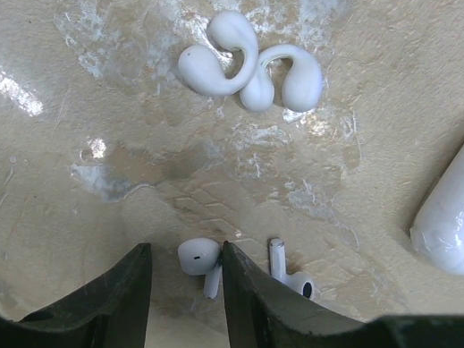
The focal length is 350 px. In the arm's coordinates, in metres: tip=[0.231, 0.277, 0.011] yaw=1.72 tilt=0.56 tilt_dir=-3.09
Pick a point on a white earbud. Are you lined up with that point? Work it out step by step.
White earbud: pixel (198, 253)
Spot straight below the gripper: (185, 247)
Error right in the image ≈ 0.006 m
Error up in the image ≈ -0.002 m
Image right, in the arm's axes = (cos(yaw), sin(yaw)) = (cos(1.72), sin(1.72)) = (-0.149, 0.989)
Image up, in the arm's axes = (-sin(yaw), cos(yaw)) = (-0.989, -0.149)
Move = error right × image right + error up × image up = 0.006 × (-0.149, 0.989) + (-0.002) × (-0.989, -0.149) = (0.001, 0.006) m
Target = tip + move = (0.231, 0.277) + (0.001, 0.006) = (0.232, 0.283) m
Length of the move = √(0.001² + 0.006²) = 0.006 m
Lined up (within 0.02 m)? 0.006 < 0.02, so yes
